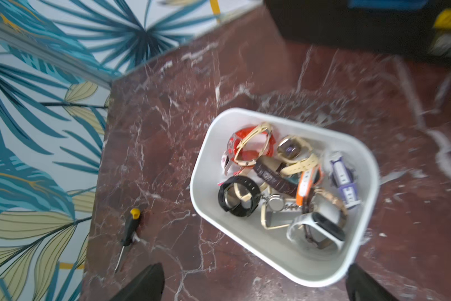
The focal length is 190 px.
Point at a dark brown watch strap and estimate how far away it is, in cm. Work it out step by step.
Location: (267, 166)
Edges: (258, 158), (296, 191)
Apparent size = sqrt((296 - 258)^2 + (191 - 158)^2) = 50 px
Actual size: about 6.8 cm
Depth = focal length * actual size / apparent size = 190 * 6.8 / 50 = 25.8 cm
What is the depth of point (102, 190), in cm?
57.1
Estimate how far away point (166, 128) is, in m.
0.470
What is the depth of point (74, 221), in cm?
60.3
